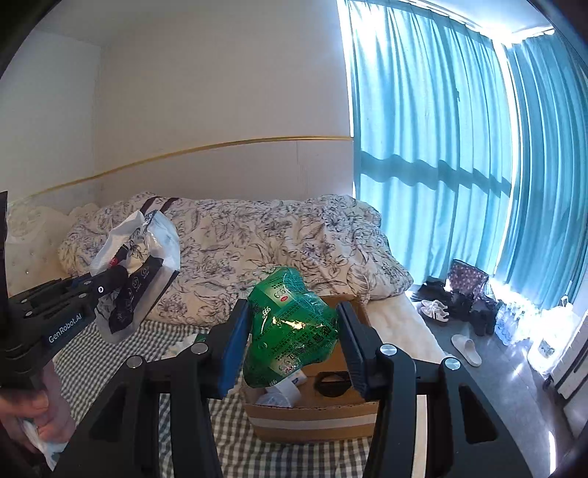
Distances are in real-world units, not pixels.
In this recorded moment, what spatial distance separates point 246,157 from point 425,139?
1171 mm

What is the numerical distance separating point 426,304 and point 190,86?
87.18 inches

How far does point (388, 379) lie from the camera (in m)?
0.064

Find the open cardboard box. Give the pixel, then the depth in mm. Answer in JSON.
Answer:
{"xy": [312, 416], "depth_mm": 249}

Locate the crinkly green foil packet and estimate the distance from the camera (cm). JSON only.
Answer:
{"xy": [290, 327], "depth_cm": 10.3}

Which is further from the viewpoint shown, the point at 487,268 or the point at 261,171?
the point at 487,268

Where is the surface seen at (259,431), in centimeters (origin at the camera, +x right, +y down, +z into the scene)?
(-5.8, 30.9, 28.6)

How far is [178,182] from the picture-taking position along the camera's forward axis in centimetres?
130.6

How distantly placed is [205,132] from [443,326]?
201.1 cm

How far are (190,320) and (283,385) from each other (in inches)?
15.81

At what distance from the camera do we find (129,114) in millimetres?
1137

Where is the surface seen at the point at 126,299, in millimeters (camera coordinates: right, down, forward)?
(-153, 48, 162)

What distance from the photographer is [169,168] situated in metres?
1.273

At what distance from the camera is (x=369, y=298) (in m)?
0.613

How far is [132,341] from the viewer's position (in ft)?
1.804

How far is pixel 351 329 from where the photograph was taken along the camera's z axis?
9.4 centimetres

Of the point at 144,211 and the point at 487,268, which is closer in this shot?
the point at 144,211

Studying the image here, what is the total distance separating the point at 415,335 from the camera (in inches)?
20.67

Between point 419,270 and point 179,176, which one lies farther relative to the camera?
point 419,270
